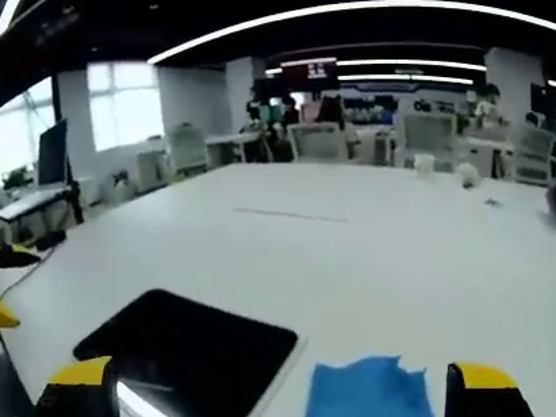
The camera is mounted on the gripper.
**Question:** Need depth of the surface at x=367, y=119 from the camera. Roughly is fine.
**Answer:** 562 centimetres.

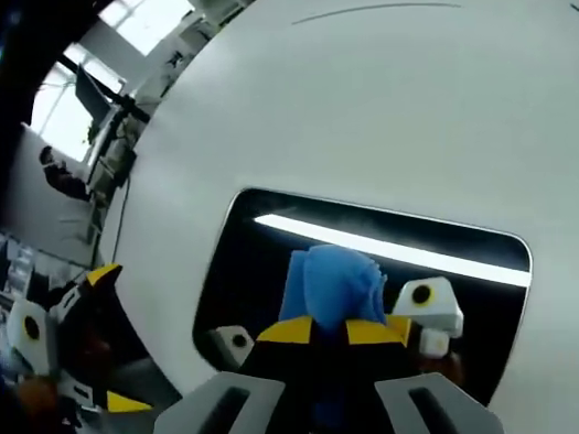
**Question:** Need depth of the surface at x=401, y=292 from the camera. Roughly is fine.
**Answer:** 11 centimetres.

